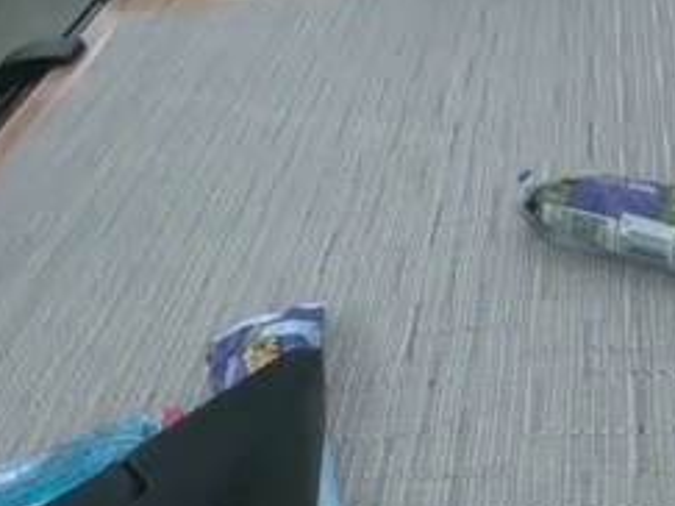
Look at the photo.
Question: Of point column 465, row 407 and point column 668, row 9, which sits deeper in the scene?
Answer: It's point column 668, row 9.

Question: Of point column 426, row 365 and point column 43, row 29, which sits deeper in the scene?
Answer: It's point column 43, row 29.

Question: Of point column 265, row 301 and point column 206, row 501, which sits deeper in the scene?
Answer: It's point column 265, row 301.

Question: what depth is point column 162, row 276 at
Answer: Roughly 363 millimeters.

